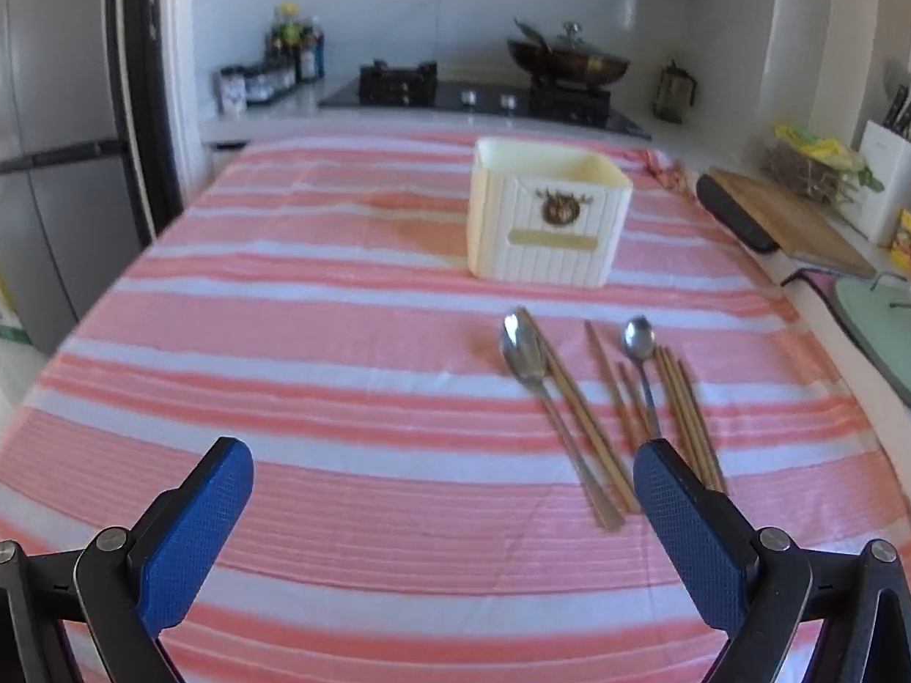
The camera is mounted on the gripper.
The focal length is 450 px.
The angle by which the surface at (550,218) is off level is 87°.
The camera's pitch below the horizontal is 41°.
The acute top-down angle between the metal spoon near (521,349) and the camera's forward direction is 26°.
